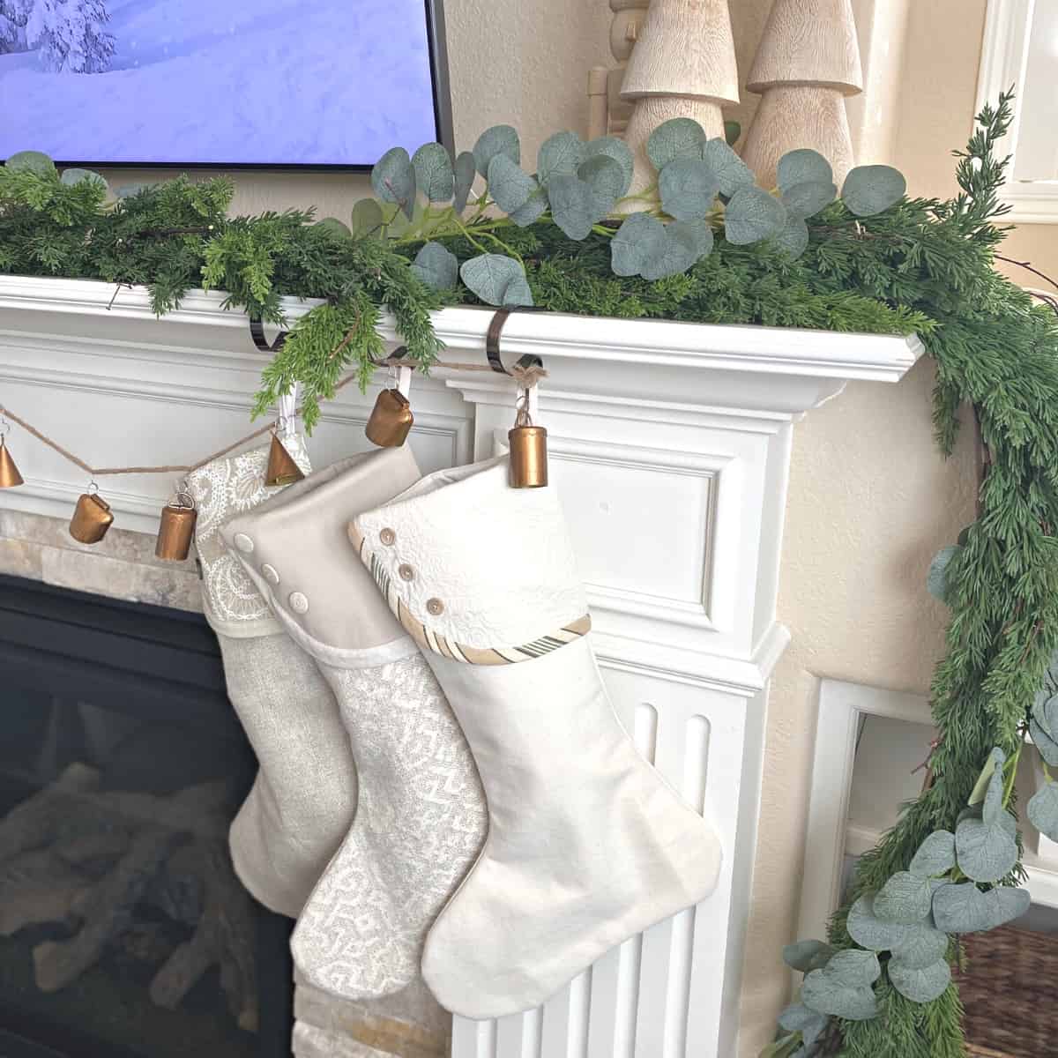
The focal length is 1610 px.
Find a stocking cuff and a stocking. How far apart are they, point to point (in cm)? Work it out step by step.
Stocking cuff: pixel (476, 566), depth ≈ 131.7 cm
Stocking: pixel (528, 745), depth ≈ 135.9 cm
Gap across the image ≈ 15.7 cm
Depth gap = 135.9 - 131.7 = 4.2 cm
Distance = sqrt(gap across the image^2 + depth gap^2) = sqrt(15.7^2 + 4.2^2) = 16.3 cm
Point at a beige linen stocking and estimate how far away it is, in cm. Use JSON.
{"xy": [271, 704], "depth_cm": 154.6}
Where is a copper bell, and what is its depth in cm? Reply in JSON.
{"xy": [527, 450], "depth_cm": 130.8}
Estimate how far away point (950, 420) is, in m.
1.363
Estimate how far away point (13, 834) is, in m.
2.005
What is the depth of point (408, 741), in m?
1.441
